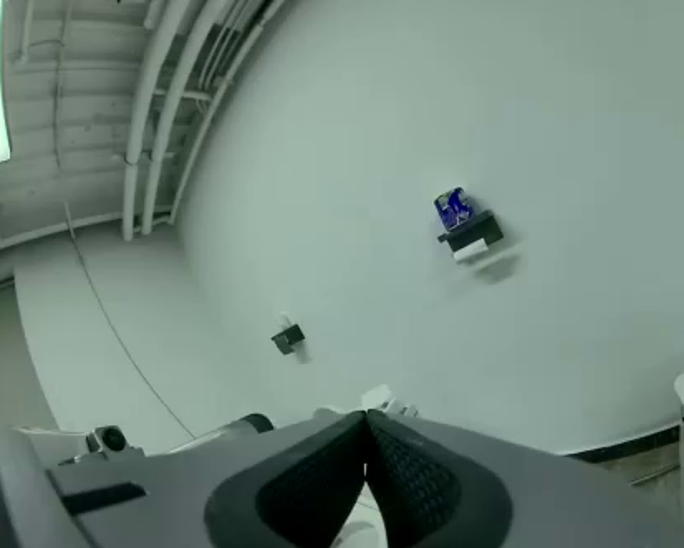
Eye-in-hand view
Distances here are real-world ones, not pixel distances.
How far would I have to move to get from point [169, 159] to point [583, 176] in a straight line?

2.62 m

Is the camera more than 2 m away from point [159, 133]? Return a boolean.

False

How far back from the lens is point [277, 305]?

1.48 m

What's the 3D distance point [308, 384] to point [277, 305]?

0.55 m

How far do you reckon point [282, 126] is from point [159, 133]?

0.88 m

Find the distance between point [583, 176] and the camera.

0.48 m

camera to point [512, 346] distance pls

0.71 m

